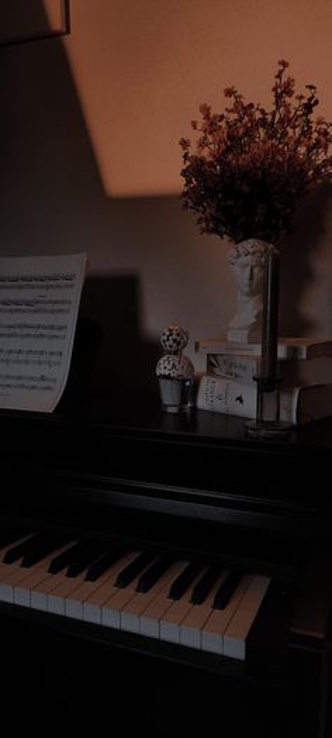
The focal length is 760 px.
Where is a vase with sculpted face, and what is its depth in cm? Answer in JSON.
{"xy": [248, 289], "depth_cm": 88.5}
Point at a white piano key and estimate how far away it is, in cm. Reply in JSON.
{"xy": [245, 618], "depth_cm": 72.4}
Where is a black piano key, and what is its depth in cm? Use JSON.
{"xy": [42, 547], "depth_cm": 86.7}
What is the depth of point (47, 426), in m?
0.86
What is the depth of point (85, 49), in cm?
113.2
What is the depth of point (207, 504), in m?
0.78
